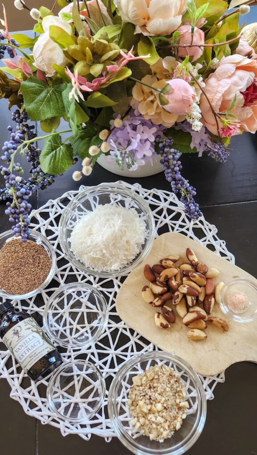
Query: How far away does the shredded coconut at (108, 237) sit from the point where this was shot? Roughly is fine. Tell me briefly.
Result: Somewhere near 85 cm.
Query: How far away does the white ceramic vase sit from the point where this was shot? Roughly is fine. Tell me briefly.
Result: Somewhere near 93 cm.
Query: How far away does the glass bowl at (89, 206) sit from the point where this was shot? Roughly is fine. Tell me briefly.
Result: Somewhere near 93 cm.
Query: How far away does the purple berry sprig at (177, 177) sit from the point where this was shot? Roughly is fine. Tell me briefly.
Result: Somewhere near 77 cm.
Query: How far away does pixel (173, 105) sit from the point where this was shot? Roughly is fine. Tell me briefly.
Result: Somewhere near 67 cm.
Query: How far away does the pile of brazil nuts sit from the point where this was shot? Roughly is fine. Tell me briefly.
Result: Somewhere near 88 cm.
